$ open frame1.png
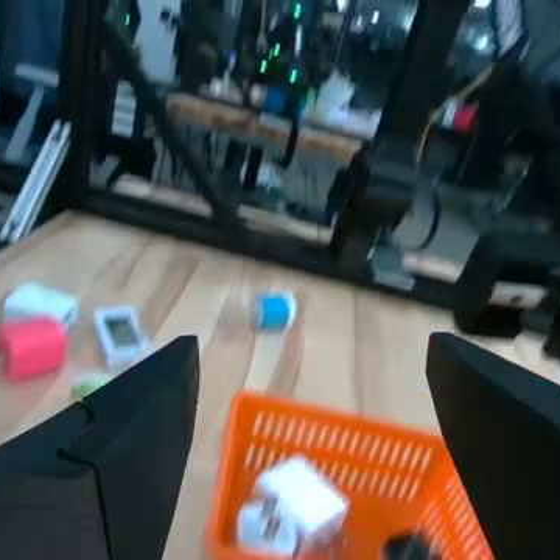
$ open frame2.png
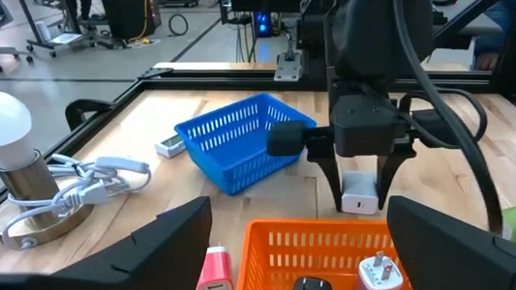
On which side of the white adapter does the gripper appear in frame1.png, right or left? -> right
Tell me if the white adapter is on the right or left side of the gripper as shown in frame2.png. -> right
